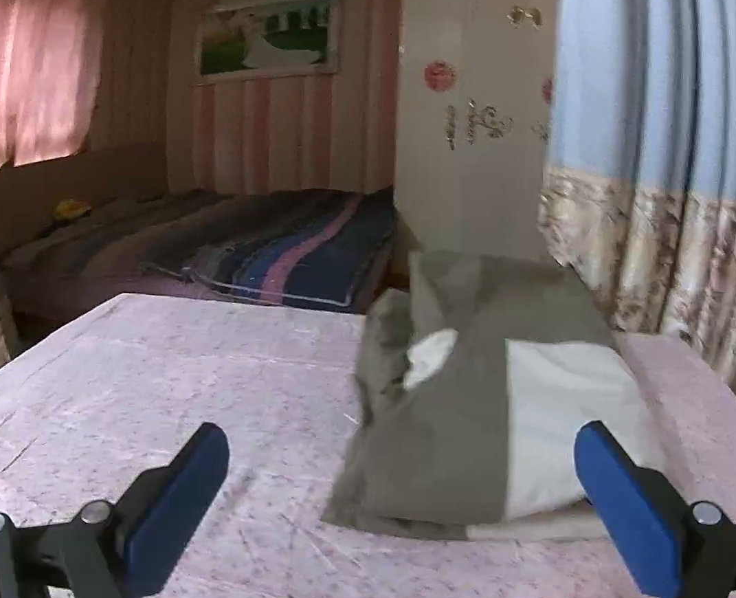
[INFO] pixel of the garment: (468, 399)
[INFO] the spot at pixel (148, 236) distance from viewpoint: 1.95 meters
